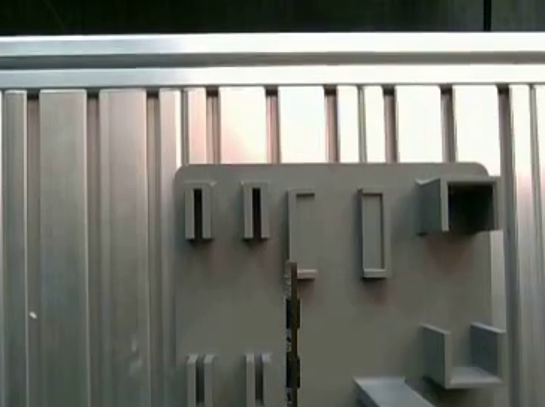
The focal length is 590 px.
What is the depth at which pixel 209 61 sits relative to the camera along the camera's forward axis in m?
0.401

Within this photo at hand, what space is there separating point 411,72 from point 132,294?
0.238 meters

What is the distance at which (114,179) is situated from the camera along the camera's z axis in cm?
38.7

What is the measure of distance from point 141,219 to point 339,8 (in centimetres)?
99.3

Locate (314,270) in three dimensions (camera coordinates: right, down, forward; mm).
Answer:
(26, 43, 375)

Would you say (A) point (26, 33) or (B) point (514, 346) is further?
(A) point (26, 33)

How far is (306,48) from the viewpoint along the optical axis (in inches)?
15.85

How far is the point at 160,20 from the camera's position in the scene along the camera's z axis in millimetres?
1229

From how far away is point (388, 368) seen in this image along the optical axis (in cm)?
38.3

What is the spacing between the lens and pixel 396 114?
0.405 m

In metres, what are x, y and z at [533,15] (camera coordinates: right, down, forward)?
(0.556, -0.400, 1.292)

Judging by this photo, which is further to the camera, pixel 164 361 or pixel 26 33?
pixel 26 33

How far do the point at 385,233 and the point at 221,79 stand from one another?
0.148 m

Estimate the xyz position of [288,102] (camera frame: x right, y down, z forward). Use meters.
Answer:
(0.011, -0.067, 0.400)

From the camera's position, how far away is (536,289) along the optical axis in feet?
1.315

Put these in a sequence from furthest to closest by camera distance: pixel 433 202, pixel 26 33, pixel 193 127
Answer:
pixel 26 33, pixel 193 127, pixel 433 202

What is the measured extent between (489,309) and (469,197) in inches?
2.97

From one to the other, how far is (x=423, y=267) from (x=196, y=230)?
0.492 feet

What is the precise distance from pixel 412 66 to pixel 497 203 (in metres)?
0.112

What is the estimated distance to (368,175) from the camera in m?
0.392

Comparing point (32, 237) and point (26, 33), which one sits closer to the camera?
point (32, 237)

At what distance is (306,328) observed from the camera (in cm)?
38.1

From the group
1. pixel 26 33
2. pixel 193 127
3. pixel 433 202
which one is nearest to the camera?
pixel 433 202
